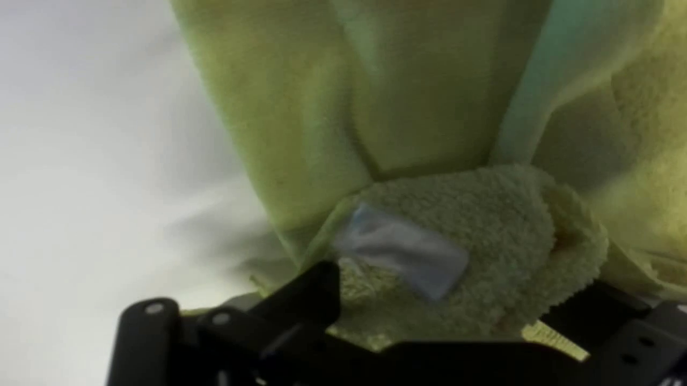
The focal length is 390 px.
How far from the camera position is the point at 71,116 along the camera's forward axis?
0.481 ft

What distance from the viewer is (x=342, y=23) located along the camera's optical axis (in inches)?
4.98

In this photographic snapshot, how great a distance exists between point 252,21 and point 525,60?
89 mm

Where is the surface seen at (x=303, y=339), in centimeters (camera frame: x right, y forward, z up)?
(-1.0, 9.2, -3.4)

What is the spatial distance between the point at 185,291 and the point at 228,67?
0.104 metres

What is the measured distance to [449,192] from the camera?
0.129 m

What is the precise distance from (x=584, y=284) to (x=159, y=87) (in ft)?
0.512

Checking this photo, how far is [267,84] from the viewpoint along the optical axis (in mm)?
133

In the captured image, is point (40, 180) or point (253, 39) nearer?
point (253, 39)

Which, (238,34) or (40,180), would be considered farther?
(40,180)

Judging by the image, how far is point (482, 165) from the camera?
0.471 ft

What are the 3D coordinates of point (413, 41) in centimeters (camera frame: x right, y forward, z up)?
(2.2, 12.6, 4.9)

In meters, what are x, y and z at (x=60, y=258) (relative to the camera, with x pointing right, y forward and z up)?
(-0.129, 0.179, -0.029)

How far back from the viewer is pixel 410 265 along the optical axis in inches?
5.13

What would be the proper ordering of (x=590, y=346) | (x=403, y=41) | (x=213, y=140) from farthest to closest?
(x=213, y=140), (x=403, y=41), (x=590, y=346)

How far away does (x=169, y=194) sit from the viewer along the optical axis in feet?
0.520

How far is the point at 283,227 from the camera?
152mm

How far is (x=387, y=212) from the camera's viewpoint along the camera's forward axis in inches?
5.20

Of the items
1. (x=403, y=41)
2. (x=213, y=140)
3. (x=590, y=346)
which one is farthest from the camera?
(x=213, y=140)

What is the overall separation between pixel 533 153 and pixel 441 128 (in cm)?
3.2

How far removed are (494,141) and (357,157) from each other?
0.049m

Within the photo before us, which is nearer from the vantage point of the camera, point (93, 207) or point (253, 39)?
point (253, 39)
